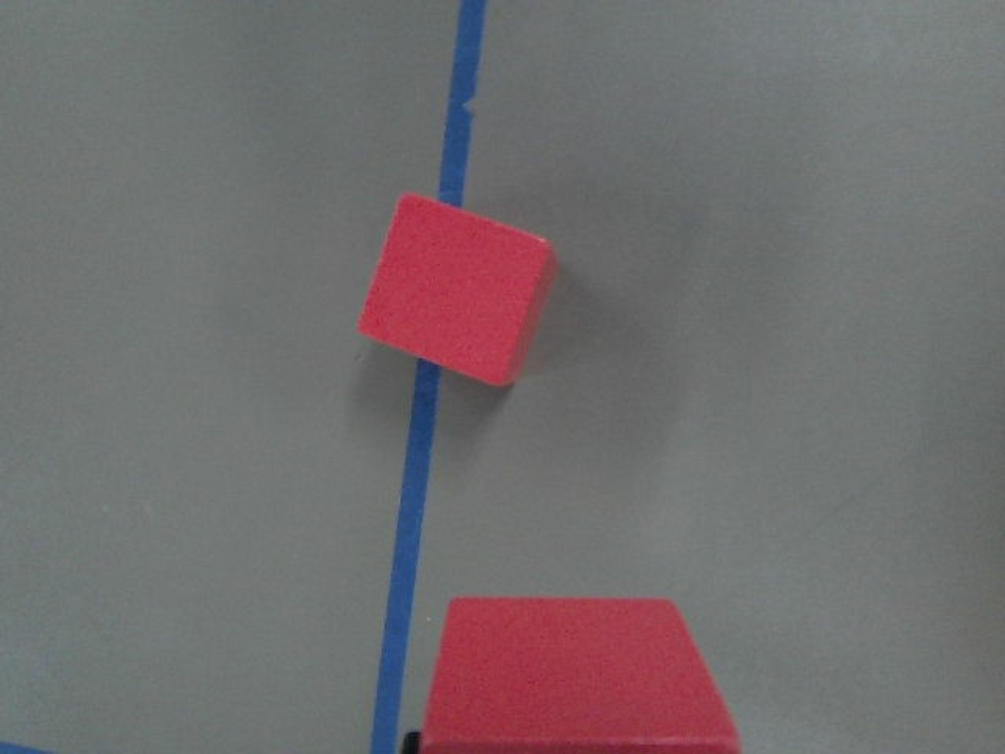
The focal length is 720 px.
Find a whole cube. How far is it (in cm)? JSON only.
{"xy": [462, 281], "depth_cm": 22.9}
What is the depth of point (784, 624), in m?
0.27
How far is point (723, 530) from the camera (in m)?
0.27
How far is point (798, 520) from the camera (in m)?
0.27
